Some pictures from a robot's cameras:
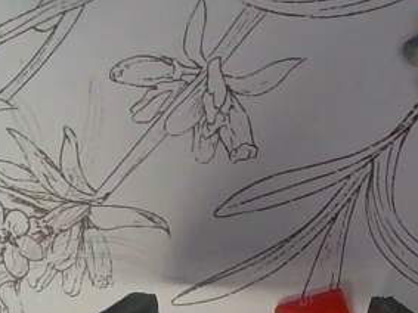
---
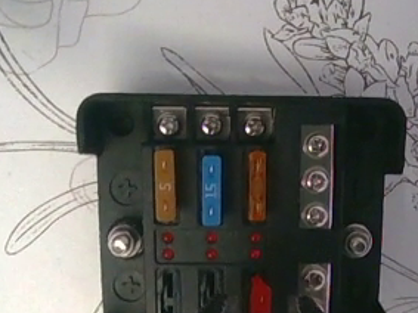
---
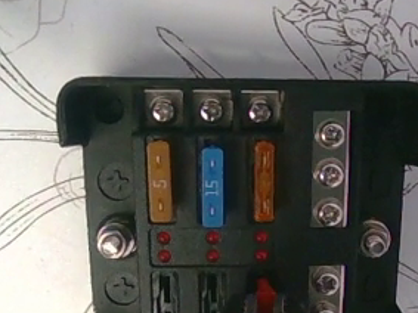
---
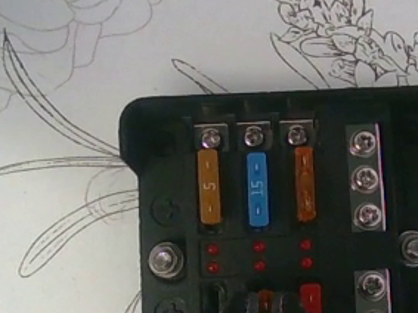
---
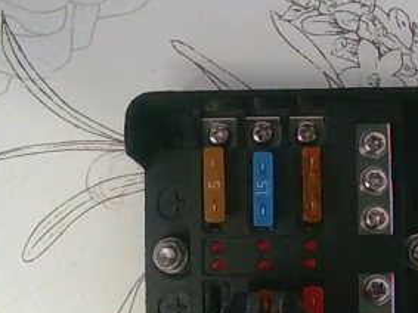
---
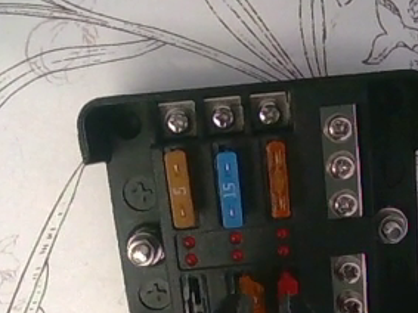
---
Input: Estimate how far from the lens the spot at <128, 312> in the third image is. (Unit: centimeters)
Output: About 15.7 centimetres.
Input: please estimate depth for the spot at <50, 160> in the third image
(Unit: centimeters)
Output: Estimated at 17.4 centimetres.
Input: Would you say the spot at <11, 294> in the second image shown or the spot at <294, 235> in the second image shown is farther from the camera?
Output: It's the spot at <11, 294> in the second image shown.
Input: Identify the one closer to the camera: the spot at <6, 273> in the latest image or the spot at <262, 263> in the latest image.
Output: The closer one is the spot at <262, 263> in the latest image.
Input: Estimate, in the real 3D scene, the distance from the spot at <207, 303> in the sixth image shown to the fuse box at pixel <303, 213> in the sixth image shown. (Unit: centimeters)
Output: Just about 3.6 centimetres.
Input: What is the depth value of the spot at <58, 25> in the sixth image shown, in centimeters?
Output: It's roughly 17.9 centimetres from the lens.
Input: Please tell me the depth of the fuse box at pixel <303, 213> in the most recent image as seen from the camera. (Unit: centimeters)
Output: Its depth is about 15.1 centimetres.
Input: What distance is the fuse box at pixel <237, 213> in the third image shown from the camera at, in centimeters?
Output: 14.7 centimetres or so.
